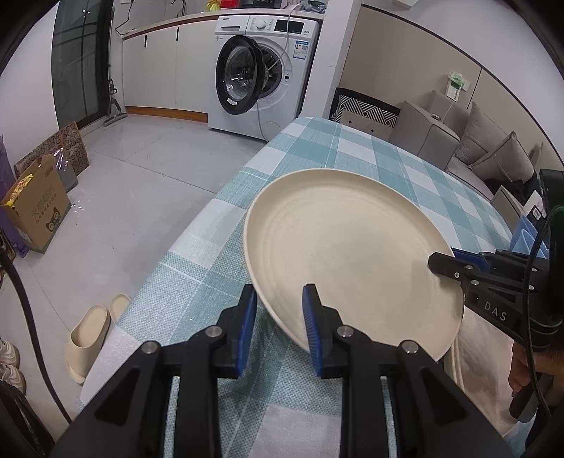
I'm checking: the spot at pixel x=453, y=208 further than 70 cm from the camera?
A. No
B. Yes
A. No
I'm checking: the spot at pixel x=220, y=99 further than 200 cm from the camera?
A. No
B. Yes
A. No
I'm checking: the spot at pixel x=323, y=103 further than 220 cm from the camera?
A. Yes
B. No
B. No
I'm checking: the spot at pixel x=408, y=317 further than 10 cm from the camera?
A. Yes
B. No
A. Yes
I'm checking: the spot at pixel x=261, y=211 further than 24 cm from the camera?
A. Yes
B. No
B. No
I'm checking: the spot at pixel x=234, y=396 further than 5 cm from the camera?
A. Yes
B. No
A. Yes
